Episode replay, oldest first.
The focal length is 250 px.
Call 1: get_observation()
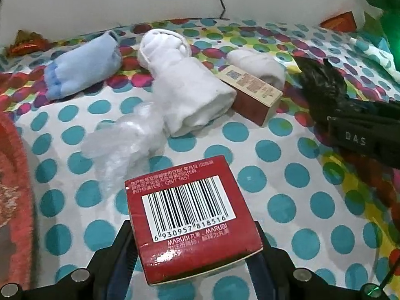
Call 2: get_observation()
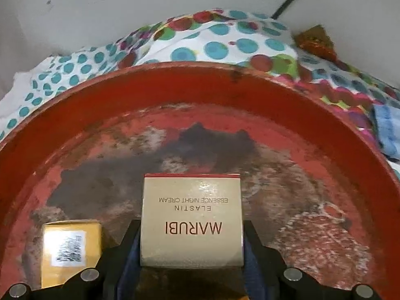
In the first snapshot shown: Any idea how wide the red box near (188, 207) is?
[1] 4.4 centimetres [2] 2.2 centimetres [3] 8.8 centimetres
[1]
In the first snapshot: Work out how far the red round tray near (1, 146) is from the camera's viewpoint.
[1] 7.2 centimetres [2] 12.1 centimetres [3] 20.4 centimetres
[3]
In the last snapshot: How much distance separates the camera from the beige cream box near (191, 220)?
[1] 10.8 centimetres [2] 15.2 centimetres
[1]
